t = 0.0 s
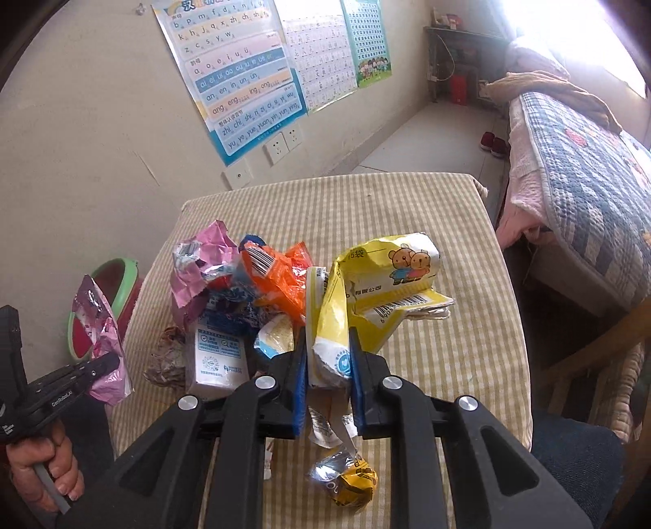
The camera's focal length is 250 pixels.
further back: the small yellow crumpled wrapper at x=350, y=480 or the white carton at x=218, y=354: the white carton
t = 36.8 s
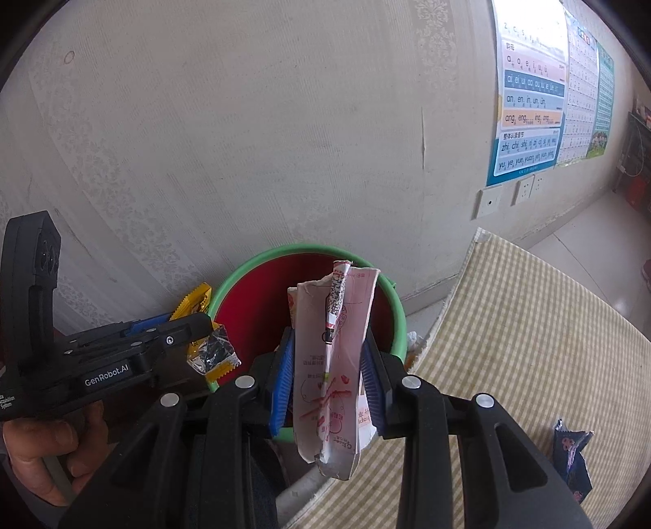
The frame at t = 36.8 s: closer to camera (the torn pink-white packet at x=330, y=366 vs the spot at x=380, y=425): the spot at x=380, y=425
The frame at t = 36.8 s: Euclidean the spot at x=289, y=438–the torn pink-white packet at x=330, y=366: 14.2 cm
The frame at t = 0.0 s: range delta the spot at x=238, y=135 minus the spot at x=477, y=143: -53.4 cm
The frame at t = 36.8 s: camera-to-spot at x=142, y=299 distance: 39.4 cm
